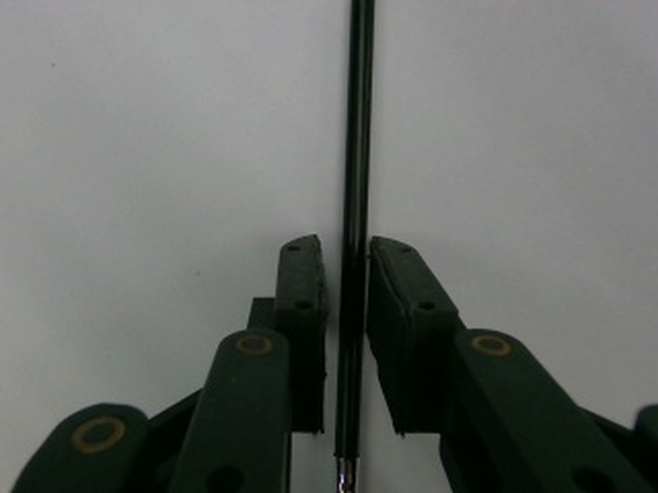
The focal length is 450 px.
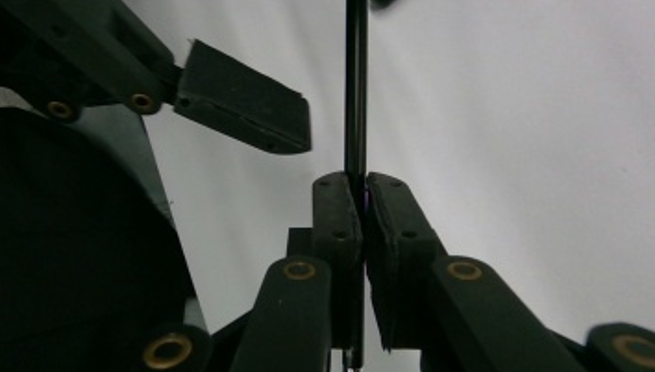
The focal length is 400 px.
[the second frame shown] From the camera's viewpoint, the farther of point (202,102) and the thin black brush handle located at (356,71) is point (202,102).
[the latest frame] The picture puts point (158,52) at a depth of 4.2 inches.
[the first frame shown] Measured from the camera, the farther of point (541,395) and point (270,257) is point (270,257).
